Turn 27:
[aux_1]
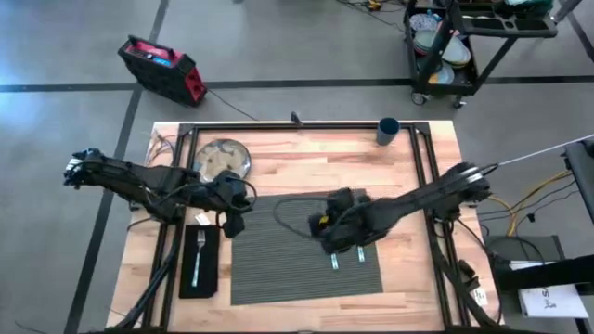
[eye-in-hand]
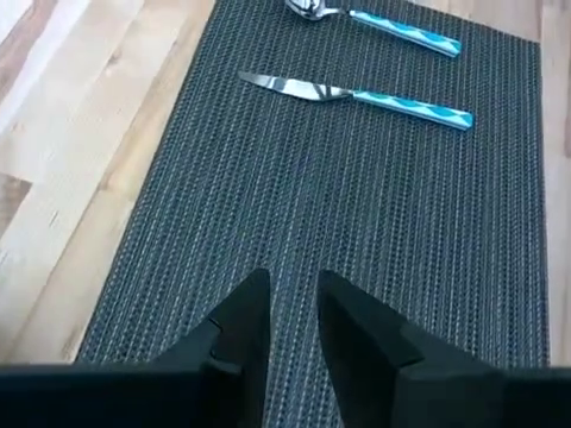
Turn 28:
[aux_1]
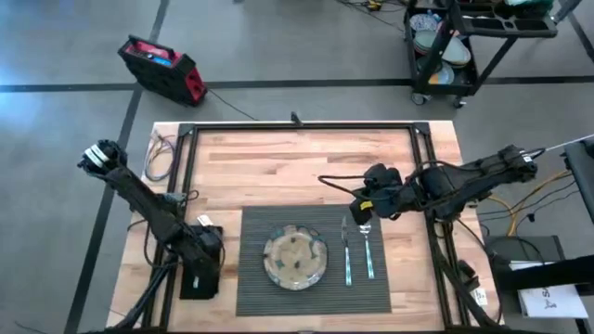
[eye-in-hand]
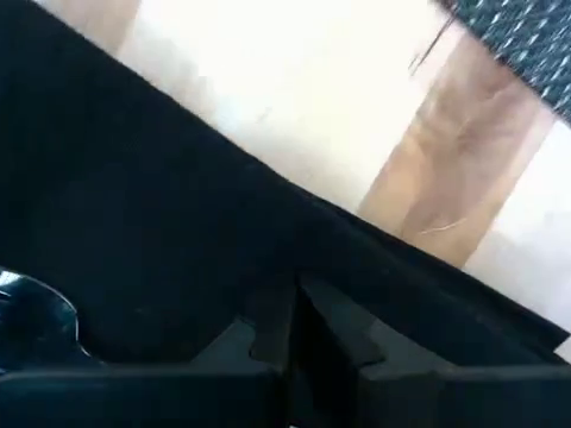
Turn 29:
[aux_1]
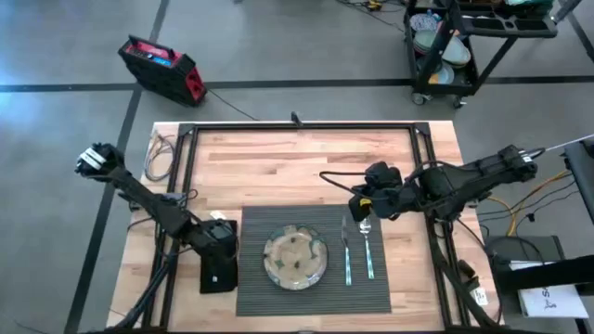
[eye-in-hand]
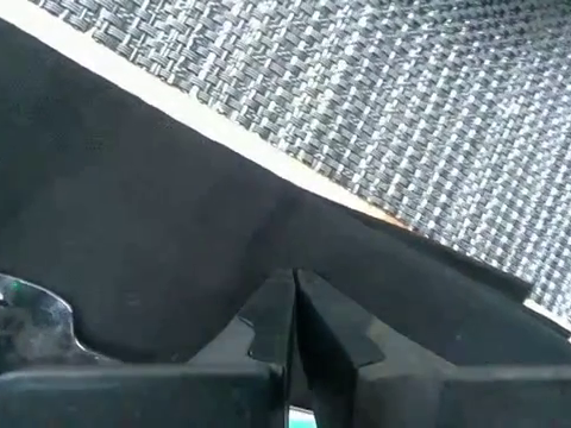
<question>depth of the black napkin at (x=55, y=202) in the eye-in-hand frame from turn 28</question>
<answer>9.0 cm</answer>
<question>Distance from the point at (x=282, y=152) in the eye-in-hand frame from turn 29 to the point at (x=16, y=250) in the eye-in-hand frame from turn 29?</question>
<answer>8.8 cm</answer>
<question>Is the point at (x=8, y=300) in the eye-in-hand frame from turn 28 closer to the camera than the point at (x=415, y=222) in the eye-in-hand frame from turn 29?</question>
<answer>Yep</answer>
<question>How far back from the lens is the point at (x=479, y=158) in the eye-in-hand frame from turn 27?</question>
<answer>39.4 cm</answer>
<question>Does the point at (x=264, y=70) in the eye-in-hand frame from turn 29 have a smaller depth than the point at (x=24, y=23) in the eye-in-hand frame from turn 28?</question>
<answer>Nope</answer>
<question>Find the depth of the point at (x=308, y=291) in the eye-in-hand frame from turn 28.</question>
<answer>8.9 cm</answer>
